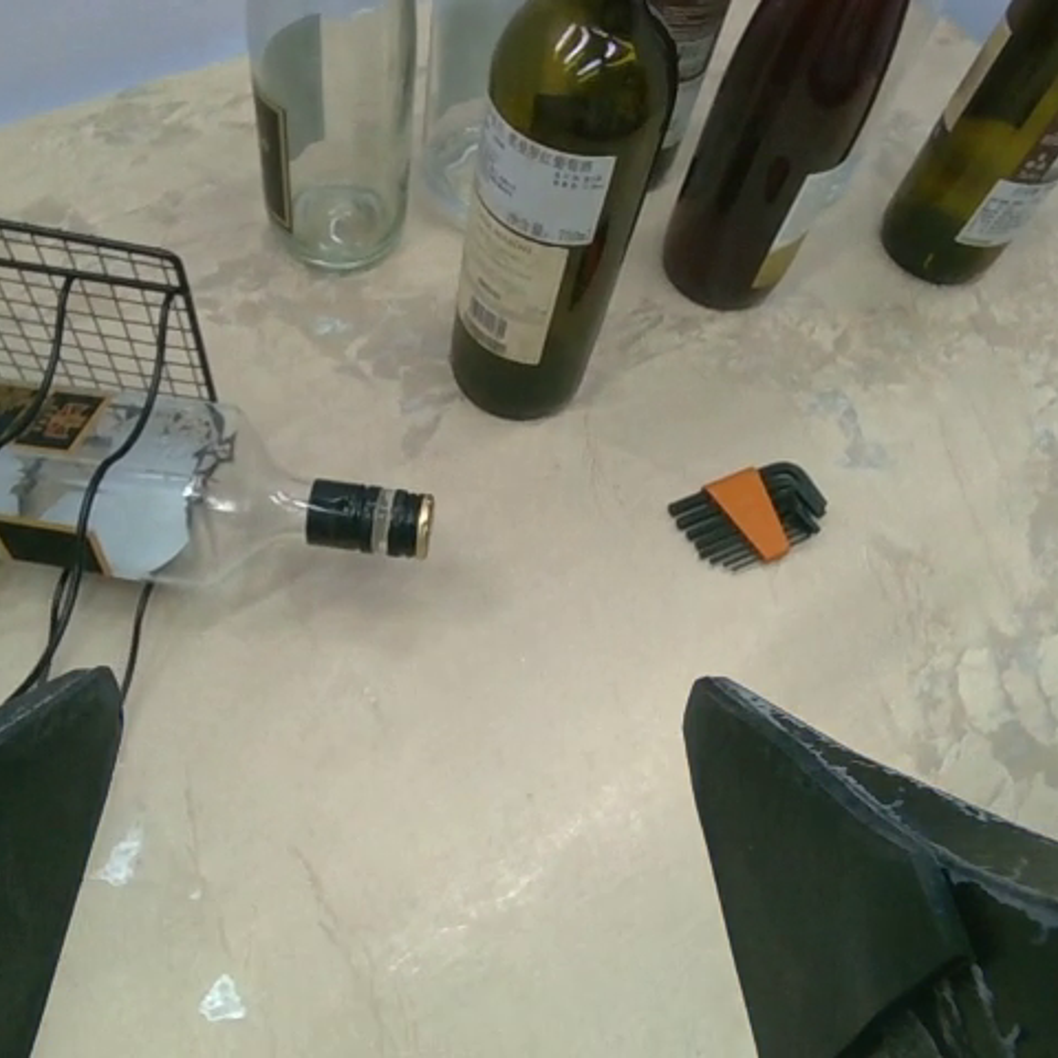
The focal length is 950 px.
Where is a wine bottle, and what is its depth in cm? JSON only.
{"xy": [796, 98], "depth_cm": 44.7}
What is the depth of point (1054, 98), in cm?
47.7
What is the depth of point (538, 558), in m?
0.47
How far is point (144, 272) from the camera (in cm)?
54.4
